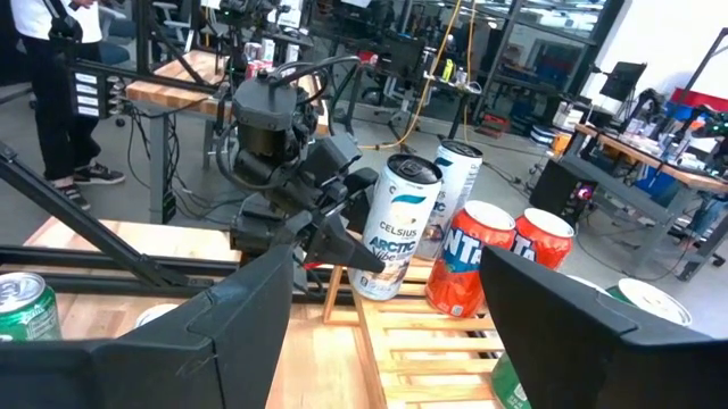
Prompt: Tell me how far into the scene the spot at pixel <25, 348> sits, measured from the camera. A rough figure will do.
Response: 0.03 m

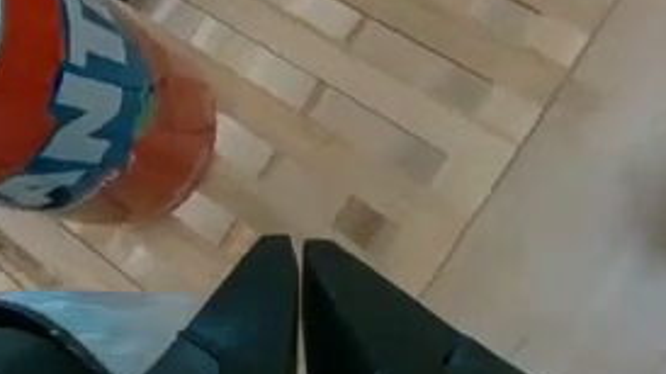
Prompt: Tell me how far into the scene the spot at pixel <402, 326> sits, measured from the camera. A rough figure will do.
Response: 0.08 m

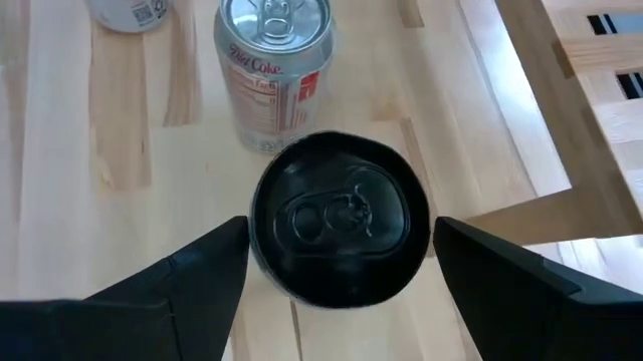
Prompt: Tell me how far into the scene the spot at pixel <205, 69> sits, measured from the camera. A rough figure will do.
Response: 0.28 m

